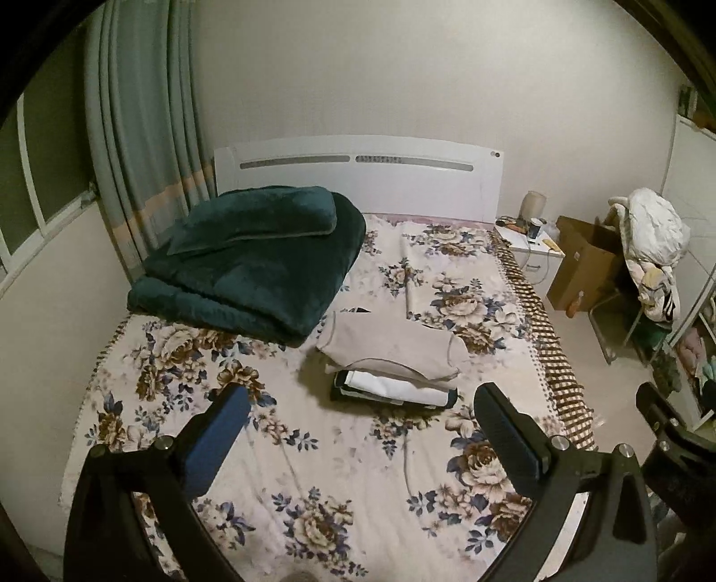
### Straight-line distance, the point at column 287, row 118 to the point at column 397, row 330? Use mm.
1461

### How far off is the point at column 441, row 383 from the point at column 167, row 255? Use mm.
1095

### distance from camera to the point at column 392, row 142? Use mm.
1347

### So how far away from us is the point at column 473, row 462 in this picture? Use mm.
552

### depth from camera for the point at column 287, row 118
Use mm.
1336

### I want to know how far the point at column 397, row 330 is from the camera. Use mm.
652

